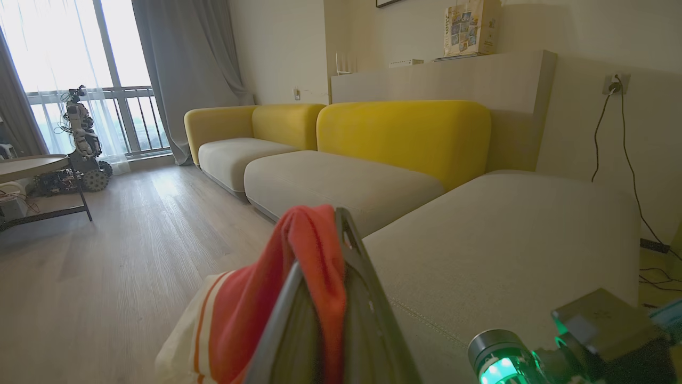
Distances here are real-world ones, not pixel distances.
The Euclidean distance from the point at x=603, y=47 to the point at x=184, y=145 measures 3.64 meters.
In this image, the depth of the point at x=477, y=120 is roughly 1.18 meters.
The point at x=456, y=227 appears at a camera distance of 0.69 meters.
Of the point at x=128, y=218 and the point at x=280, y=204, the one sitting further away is the point at x=128, y=218.
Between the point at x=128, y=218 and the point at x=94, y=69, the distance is 2.13 meters.
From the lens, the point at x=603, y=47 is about 1.07 meters away.
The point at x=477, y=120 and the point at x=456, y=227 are 0.71 meters apart.
